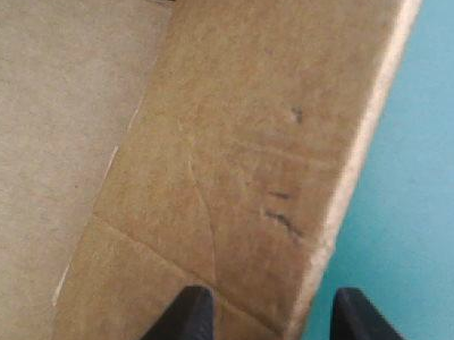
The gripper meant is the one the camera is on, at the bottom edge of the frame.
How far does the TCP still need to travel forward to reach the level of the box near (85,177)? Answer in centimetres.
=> 10.9 cm
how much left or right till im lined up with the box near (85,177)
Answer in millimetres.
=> Left 74 mm
